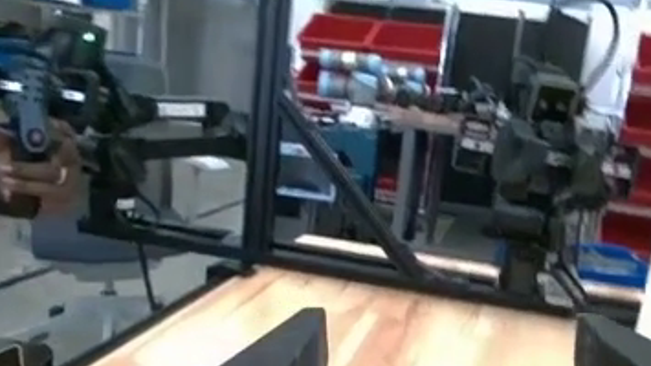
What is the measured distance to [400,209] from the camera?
109.07 inches

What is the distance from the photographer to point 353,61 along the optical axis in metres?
2.79

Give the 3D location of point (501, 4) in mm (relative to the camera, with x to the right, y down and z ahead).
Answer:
(1313, -1318, 4385)

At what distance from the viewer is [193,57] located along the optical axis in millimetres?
4661

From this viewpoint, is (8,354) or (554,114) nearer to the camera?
(8,354)

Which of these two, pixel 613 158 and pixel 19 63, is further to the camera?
pixel 19 63

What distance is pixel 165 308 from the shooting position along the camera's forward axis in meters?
0.65

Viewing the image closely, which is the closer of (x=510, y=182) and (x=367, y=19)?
(x=510, y=182)

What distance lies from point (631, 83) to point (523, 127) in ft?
10.05

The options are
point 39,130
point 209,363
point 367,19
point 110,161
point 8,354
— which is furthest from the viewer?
point 367,19

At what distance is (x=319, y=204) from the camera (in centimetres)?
282.9

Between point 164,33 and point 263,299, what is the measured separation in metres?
4.31

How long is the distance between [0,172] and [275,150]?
1.035 ft

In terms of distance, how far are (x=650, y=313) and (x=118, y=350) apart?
1.475 feet

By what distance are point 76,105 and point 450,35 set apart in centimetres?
410.8

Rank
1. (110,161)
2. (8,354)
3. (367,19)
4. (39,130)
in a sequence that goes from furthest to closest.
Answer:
(367,19)
(110,161)
(39,130)
(8,354)

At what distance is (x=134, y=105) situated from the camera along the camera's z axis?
0.85 m

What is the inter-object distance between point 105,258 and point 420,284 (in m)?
1.64

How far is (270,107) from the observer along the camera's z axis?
805 mm

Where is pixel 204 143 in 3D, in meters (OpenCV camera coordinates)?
(-0.171, -0.055, 0.893)

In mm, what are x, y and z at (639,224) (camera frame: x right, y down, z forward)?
(1625, 209, 2892)

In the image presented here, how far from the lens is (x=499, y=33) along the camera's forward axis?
14.418ft

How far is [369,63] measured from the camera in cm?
278.6
